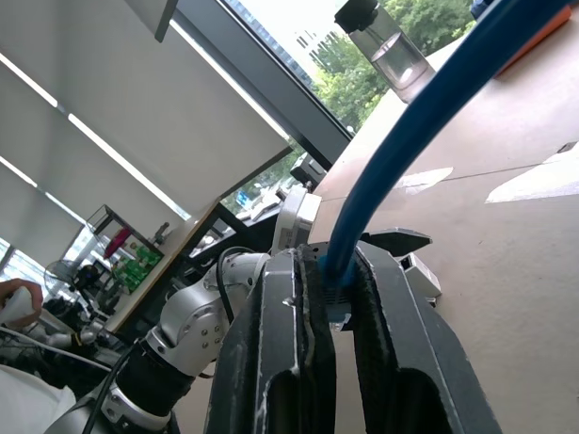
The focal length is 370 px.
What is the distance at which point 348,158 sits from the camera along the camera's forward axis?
27.40 inches

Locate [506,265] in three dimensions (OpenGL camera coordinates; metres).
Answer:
(0.150, -0.033, -0.256)

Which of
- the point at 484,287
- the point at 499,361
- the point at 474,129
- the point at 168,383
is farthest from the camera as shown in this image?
the point at 474,129

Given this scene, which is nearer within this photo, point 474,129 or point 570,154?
point 570,154

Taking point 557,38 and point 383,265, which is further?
point 557,38

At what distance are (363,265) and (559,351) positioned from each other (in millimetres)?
177

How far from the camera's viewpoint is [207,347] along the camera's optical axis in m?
0.324

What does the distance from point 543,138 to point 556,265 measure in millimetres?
144

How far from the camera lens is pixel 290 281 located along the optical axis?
7.5cm

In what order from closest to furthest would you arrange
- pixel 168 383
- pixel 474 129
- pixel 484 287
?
1. pixel 484 287
2. pixel 168 383
3. pixel 474 129

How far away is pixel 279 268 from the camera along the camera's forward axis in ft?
0.260

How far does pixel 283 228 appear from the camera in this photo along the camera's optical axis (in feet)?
0.982

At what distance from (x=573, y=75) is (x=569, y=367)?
0.975ft

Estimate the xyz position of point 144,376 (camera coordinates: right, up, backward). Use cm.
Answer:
(-12.2, -13.4, -30.8)

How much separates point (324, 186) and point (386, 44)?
10.12 inches

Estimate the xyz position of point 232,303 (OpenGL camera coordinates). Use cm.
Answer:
(-5.0, -7.5, -32.1)

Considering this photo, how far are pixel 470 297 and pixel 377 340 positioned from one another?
0.229 metres

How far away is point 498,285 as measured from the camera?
0.250 meters

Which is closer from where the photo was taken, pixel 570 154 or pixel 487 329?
pixel 487 329

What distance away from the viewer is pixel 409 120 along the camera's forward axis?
2.36 inches

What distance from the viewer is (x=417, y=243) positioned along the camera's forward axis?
0.276 metres

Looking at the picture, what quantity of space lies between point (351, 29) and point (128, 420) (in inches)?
21.86

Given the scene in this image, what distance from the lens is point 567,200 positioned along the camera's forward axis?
25.6 cm
